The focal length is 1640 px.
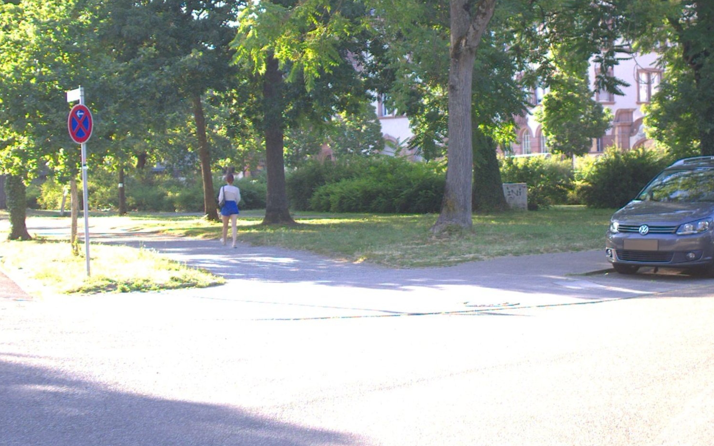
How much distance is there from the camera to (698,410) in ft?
34.0

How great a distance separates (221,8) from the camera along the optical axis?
43595mm

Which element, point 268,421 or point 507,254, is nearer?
point 268,421

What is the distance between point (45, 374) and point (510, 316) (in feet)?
20.4

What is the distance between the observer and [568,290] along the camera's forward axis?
21199 millimetres

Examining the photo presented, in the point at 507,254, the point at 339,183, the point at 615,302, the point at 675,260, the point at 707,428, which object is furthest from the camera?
the point at 339,183

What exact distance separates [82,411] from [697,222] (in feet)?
45.1

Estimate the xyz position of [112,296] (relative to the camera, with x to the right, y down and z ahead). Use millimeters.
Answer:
(-3449, 1026, 23152)

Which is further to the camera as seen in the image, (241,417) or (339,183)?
(339,183)

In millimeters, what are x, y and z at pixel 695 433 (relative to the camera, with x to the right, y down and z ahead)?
(1944, 1205, 9475)

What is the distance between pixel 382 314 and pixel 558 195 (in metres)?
37.9

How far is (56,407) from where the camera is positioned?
10.8 meters

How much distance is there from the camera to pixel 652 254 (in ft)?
75.7

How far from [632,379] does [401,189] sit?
47.3 metres

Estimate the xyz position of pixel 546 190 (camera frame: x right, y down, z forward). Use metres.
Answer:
(6.52, -1.12, 56.48)

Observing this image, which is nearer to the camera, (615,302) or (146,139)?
(615,302)

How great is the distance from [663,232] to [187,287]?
6898mm

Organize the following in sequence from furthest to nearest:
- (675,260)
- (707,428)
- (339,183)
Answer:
1. (339,183)
2. (675,260)
3. (707,428)

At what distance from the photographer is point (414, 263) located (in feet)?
85.7

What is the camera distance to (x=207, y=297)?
882 inches

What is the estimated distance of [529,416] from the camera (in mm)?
10136

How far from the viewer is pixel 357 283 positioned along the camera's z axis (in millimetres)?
23340

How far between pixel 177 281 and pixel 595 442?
15.8 meters
